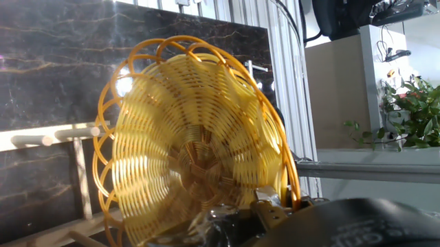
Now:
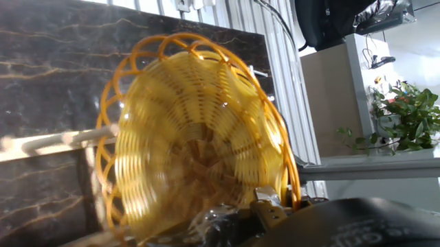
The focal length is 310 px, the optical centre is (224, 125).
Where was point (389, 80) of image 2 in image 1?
[402, 74]
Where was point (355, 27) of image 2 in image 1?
[371, 17]
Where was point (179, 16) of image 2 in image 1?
[177, 10]
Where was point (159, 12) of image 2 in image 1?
[158, 6]
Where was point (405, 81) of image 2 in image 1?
[419, 76]
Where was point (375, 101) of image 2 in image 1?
[385, 95]
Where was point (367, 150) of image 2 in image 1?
[373, 145]
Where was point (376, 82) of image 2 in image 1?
[389, 76]
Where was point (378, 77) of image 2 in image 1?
[391, 70]
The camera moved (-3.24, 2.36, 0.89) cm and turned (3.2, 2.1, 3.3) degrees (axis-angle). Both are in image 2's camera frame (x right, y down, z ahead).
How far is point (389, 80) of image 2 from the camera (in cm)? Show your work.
Same point in image 1: (402, 74)
Lens distortion: small
With the camera's turn undone = (402, 74) rotated by (-3.2, -2.1, -3.3) degrees = (383, 83)
Shift in x = 383 − 389 = -6 px, too small to triangulate
Estimated depth ≈ 218.1 cm
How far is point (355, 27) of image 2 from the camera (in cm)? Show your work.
Same point in image 1: (371, 17)
Lens distortion: small
With the camera's turn undone = (371, 17) rotated by (-3.2, -2.1, -3.3) degrees = (349, 30)
Shift in x = 349 − 355 = -6 px, too small to triangulate
Estimated depth ≈ 225.7 cm
